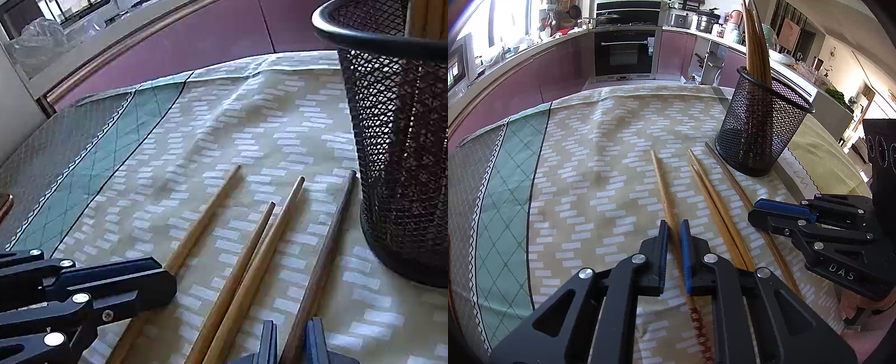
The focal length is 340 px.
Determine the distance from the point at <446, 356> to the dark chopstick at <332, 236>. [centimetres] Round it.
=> 7
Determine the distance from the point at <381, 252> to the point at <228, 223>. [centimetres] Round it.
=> 8
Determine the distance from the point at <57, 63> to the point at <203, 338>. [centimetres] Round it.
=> 63
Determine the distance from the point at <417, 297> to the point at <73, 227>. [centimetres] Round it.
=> 23
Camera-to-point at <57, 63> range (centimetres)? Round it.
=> 58
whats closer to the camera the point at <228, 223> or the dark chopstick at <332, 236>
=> dark chopstick at <332, 236>
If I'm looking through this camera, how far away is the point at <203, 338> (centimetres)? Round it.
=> 13
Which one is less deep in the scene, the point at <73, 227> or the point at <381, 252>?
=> point at <381, 252>
